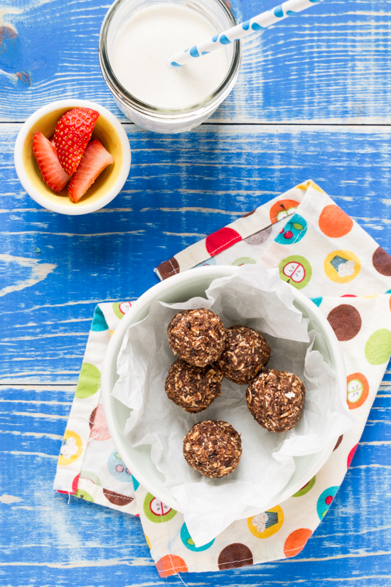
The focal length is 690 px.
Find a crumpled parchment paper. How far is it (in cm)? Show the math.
Location: (257, 442)
Edge pixels: (200, 545), (257, 265)
Apparent size = sqrt((257 - 200)**2 + (545 - 265)**2) = 286 px
Actual size ~ 17.1 cm
Depth = focal length * actual size / apparent size = 690 * 17.1 / 286 = 41.3 cm
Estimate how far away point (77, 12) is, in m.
0.460
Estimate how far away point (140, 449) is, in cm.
41.1
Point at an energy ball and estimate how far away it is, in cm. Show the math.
Location: (276, 400)
Edge pixels: (272, 369), (280, 431)
Apparent size = sqrt((280 - 272)**2 + (431 - 369)**2) = 63 px
Actual size ~ 3.6 cm
Depth = focal length * actual size / apparent size = 690 * 3.6 / 63 = 39.4 cm
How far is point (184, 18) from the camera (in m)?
0.425
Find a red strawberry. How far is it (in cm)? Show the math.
Location: (74, 136)
Edge pixels: (64, 170), (82, 108)
Apparent size = sqrt((82 - 64)**2 + (170 - 108)**2) = 65 px
Actual size ~ 4.0 cm
Depth = focal length * actual size / apparent size = 690 * 4.0 / 65 = 42.5 cm
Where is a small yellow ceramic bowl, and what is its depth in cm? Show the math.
Location: (101, 183)
Edge pixels: (15, 148), (129, 168)
Apparent size = sqrt((129 - 15)**2 + (168 - 148)**2) = 116 px
Actual size ~ 7.3 cm
Depth = focal length * actual size / apparent size = 690 * 7.3 / 116 = 43.4 cm
